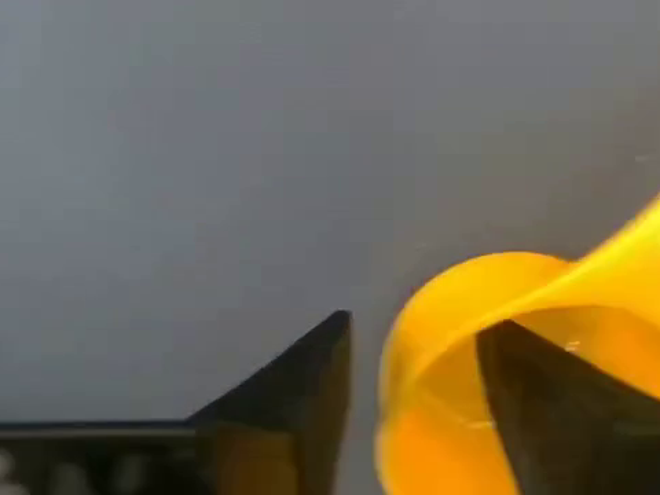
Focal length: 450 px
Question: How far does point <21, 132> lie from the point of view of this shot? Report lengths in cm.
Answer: 10.7 centimetres

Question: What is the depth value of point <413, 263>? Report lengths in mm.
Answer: 122 millimetres

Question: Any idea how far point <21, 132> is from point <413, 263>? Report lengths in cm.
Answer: 9.8 centimetres

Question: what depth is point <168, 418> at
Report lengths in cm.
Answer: 14.1 centimetres

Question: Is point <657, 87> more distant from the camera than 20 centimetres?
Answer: no

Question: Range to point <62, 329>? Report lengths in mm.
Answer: 128 millimetres

